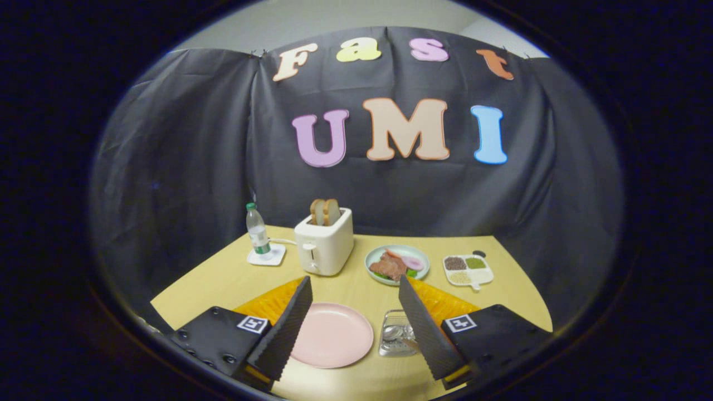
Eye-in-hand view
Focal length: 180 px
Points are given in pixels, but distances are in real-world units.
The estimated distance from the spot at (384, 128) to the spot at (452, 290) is 69.9 centimetres.
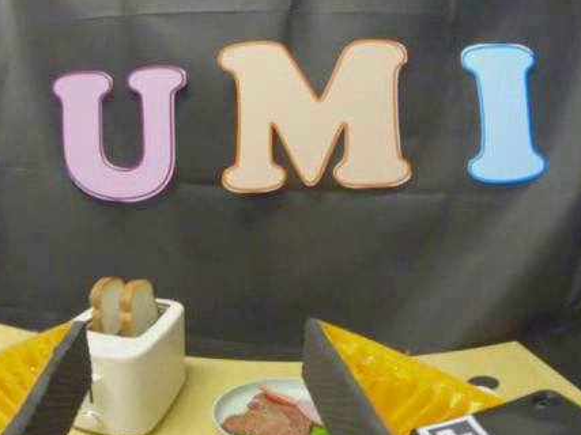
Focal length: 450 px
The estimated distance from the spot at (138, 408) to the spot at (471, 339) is 61.7 centimetres.
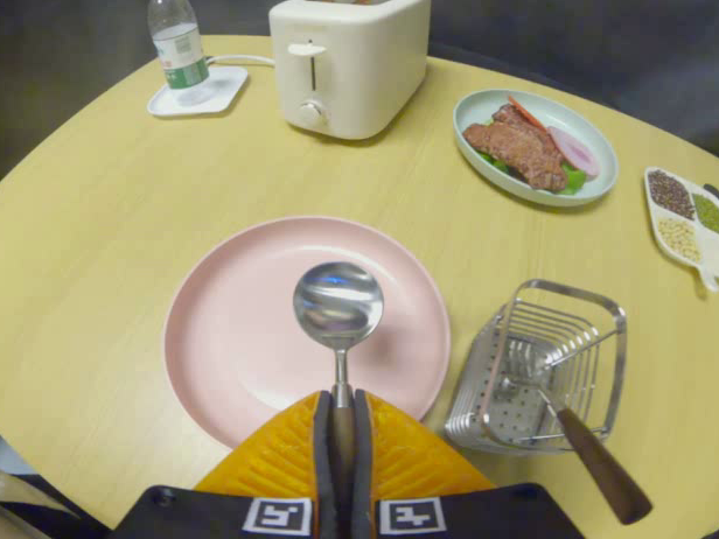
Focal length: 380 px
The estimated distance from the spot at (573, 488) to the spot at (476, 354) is 16.3 centimetres.
